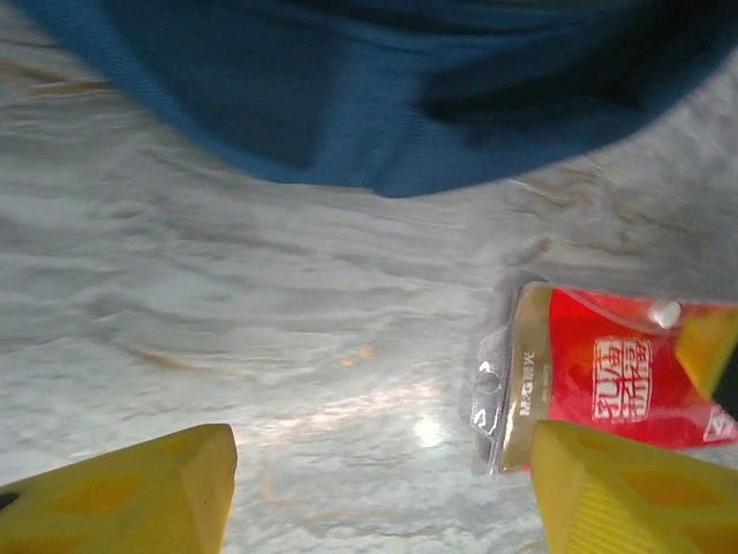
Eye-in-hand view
The spot at pixel column 80, row 474: more than 1.3 inches from the lens or not? Write 1 for yes and 0 for no. 1
The spot at pixel column 60, row 189 — depth? A rough figure will do. Tell me briefly. Approximately 5 inches.
how far the spot at pixel column 75, row 441 from the spot at pixel column 701, row 247
A rough figure will do. Tell me briefly. Best guess: 11 inches.
Tell me which of the spot at pixel column 75, row 441 and the spot at pixel column 49, row 508 is more distant from the lens. Answer in a sentence. The spot at pixel column 75, row 441 lies farther out.
